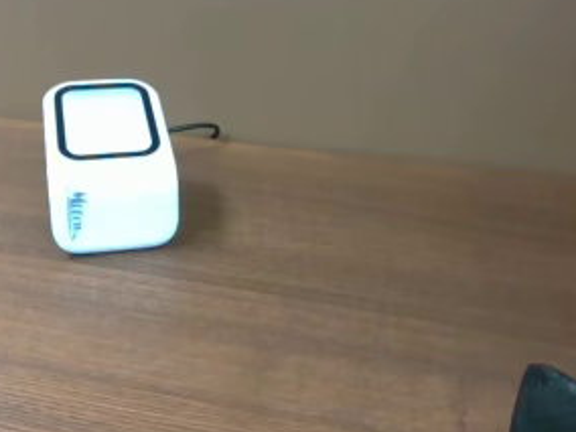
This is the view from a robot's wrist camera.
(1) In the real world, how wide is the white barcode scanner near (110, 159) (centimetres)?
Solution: The estimated width of the white barcode scanner near (110, 159) is 8.9 cm.
